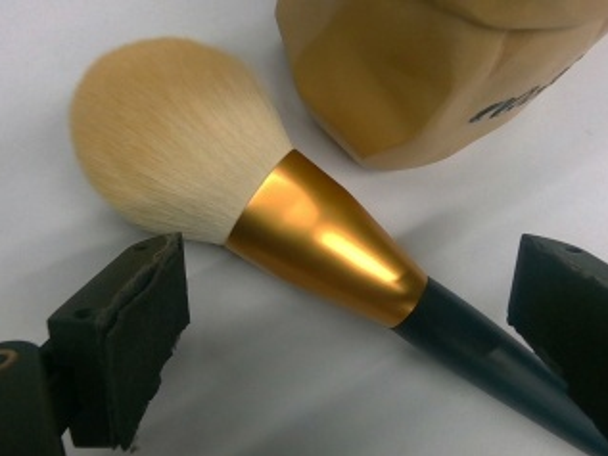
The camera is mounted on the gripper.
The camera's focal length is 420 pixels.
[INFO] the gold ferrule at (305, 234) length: 46 mm.
